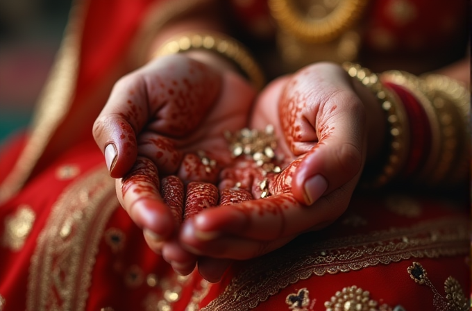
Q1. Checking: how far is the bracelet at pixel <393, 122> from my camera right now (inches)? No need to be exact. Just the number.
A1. 15

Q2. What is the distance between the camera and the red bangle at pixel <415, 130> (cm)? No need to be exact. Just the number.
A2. 39

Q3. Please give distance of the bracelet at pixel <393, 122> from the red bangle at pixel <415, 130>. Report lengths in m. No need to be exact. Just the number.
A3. 0.02

